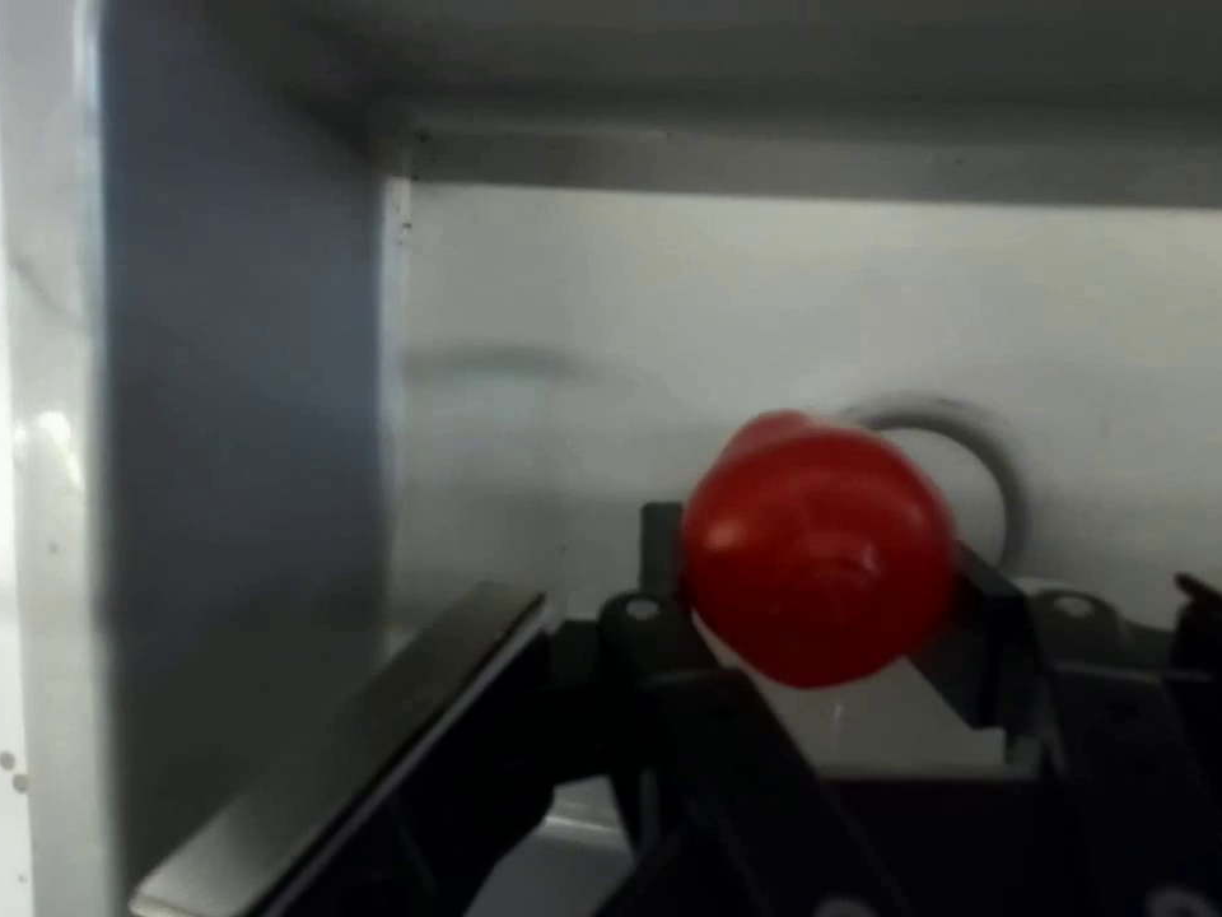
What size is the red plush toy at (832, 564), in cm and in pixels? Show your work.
Real span ≈ 4.0 cm
Edges: (716, 463), (923, 644)
Span in pixels = √((923 - 716)² + (644 - 463)²) = 275 px
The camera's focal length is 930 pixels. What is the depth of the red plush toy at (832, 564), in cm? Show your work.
Depth = focal length · real span / span in pixels = 930 · 4.0 / 275 = 13.5 cm
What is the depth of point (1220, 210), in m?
0.155
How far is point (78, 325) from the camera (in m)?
0.124
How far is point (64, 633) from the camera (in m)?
0.139
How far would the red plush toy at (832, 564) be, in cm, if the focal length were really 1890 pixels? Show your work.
Depth = focal length · real span / span in pixels = 1890 · 4.0 / 275 = 27.5 cm
